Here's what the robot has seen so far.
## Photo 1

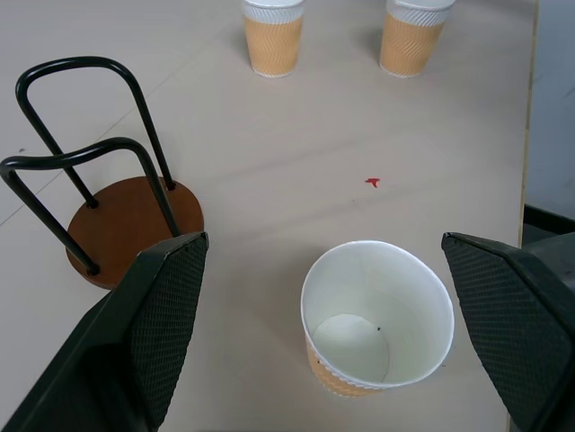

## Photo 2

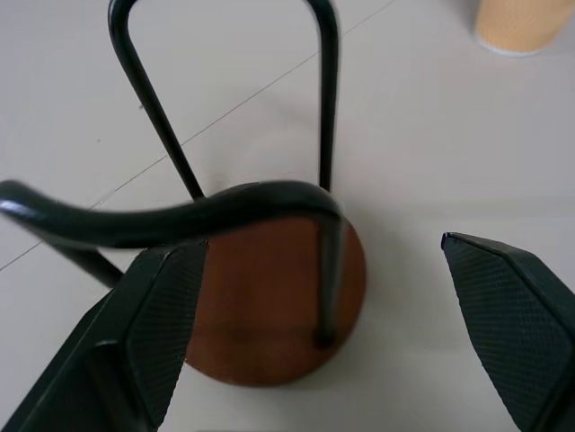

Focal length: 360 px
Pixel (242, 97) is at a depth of 0.28 m.
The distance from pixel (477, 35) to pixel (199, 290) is 0.30 m.
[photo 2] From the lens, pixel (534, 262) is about 0.07 m away.
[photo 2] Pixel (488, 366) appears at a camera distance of 0.08 m.
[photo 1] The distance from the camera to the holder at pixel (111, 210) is 0.30 m.
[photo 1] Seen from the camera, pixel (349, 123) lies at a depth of 0.38 m.
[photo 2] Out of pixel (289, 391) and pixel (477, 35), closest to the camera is pixel (289, 391).
